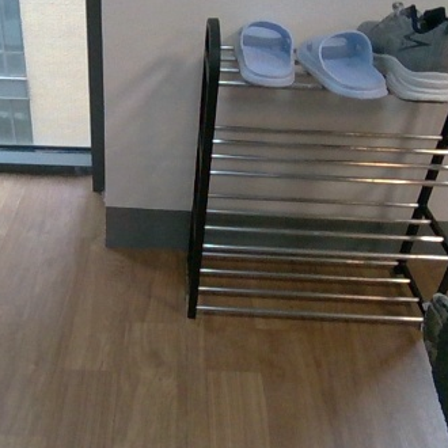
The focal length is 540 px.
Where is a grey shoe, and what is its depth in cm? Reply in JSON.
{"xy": [412, 41], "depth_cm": 80.6}
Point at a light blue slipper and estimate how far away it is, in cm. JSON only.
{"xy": [338, 59], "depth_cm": 85.0}
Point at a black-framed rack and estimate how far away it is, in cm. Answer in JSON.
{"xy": [375, 255], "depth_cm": 117.0}
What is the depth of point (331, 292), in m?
1.15
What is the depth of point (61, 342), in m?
1.05
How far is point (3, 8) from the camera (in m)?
1.43
